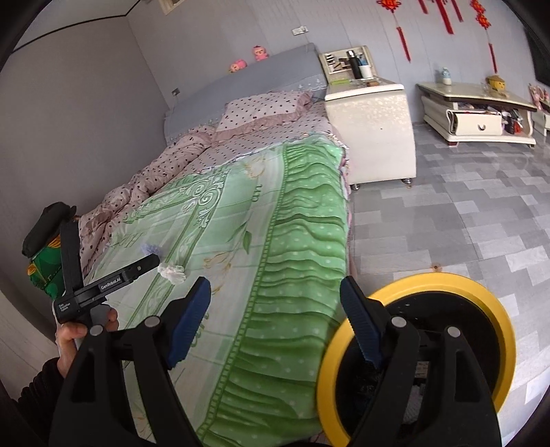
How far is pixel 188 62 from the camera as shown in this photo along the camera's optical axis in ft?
6.014

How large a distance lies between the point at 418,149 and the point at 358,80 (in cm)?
71.8

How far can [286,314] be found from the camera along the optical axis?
0.259 m

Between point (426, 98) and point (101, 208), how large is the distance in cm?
283.4

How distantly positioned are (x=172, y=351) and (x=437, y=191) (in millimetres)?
1352

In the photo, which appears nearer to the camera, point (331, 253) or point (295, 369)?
point (295, 369)

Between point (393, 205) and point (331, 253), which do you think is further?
point (393, 205)

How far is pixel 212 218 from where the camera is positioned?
21.96 inches

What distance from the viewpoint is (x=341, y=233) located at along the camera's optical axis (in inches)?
14.08

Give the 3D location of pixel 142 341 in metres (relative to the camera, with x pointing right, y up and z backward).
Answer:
(-0.052, -0.046, -0.060)

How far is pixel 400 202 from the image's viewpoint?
40.45 inches

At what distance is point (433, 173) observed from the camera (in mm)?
1076

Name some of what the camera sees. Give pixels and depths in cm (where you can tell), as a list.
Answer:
- white nightstand [371, 131]: 96.5 cm
- white wad [172, 272]: 41.4 cm
- yellow-rimmed bin [447, 285]: 20.9 cm
- low white cabinet [478, 117]

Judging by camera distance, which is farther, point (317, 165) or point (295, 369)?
point (317, 165)

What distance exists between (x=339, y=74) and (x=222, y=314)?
6.386 ft

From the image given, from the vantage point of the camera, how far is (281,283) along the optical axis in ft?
0.975

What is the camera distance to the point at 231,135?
158.1 centimetres

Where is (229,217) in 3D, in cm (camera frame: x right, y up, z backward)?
(-11.5, 1.5, -51.8)
